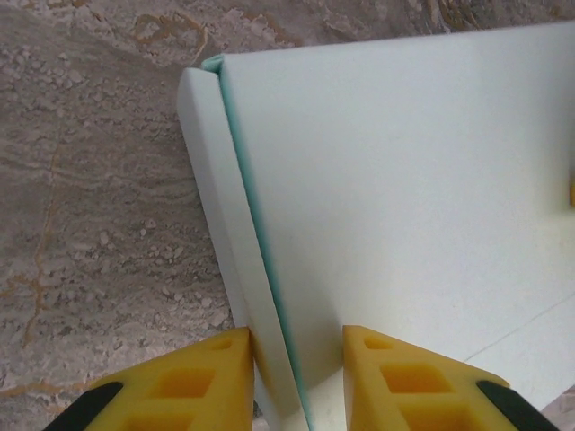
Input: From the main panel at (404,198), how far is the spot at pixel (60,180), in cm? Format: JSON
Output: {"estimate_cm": 10.0}
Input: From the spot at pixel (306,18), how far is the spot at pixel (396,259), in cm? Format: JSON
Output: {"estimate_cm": 9.3}
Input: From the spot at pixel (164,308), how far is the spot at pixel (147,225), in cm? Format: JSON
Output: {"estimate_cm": 2.8}
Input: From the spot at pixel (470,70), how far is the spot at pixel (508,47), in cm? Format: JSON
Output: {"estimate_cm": 2.1}
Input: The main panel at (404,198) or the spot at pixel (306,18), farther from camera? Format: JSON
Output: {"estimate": "spot at pixel (306,18)"}
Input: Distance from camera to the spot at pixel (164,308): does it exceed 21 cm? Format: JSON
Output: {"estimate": false}
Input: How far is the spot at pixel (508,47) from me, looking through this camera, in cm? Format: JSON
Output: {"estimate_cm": 12.0}
